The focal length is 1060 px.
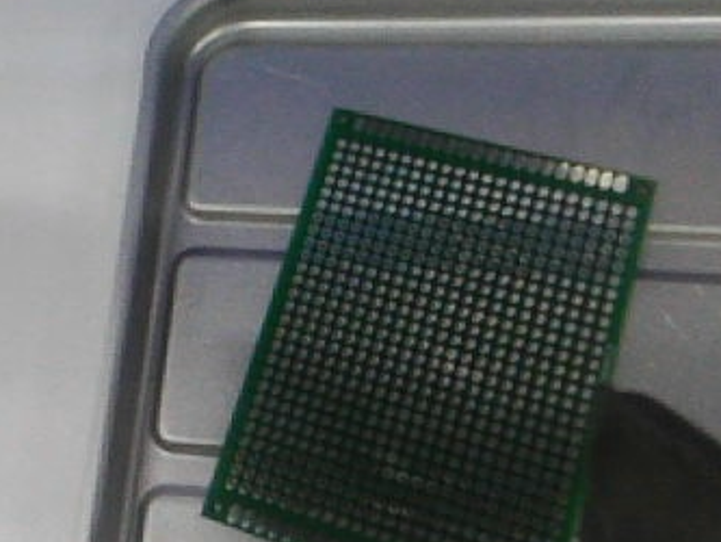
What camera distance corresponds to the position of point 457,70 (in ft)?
0.70

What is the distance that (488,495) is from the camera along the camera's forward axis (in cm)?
19.0

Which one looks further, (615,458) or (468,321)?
(468,321)

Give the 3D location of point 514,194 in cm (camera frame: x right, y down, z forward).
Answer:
(2.8, -1.5, 20.4)

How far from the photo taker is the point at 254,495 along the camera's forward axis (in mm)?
193

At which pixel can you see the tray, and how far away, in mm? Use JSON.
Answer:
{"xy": [113, 415], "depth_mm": 199}

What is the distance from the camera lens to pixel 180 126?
0.21m

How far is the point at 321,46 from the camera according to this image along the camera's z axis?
8.53 inches

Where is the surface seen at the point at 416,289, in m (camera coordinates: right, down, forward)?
(0.010, 0.003, 0.200)

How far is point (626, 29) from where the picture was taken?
0.21 meters

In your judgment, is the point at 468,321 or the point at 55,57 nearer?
the point at 468,321

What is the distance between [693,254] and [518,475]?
5.1 cm

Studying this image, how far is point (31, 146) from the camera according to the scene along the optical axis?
0.720 ft

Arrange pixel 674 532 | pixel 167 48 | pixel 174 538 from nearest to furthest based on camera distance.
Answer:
pixel 674 532 → pixel 174 538 → pixel 167 48

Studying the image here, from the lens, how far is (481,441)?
0.631 ft

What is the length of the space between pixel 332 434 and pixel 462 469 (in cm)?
2.3

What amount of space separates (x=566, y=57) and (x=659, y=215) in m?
0.04

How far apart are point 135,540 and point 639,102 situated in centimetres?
12.4
